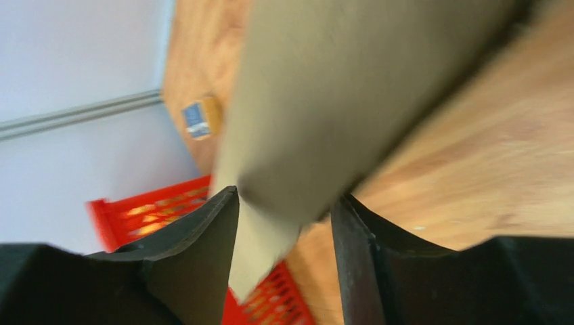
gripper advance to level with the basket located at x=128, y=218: 122 mm.
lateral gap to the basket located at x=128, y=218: Left 222 mm.
